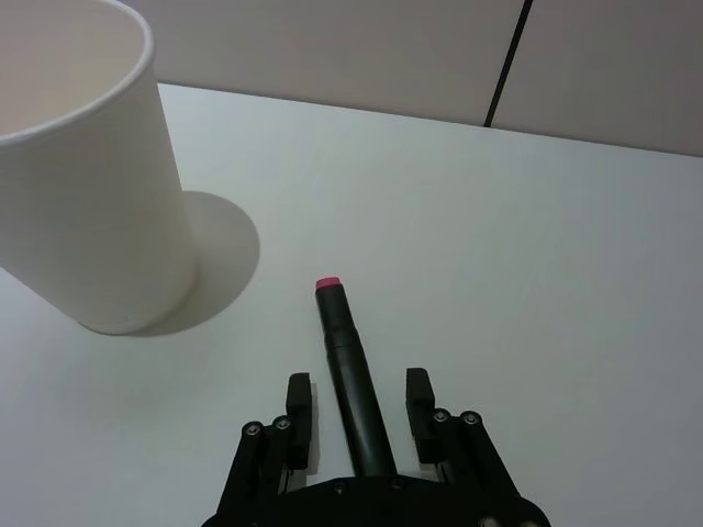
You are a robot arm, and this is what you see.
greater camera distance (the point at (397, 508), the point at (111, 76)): point at (111, 76)
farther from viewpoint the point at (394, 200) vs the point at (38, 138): point at (394, 200)
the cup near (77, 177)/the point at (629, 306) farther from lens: point at (629, 306)
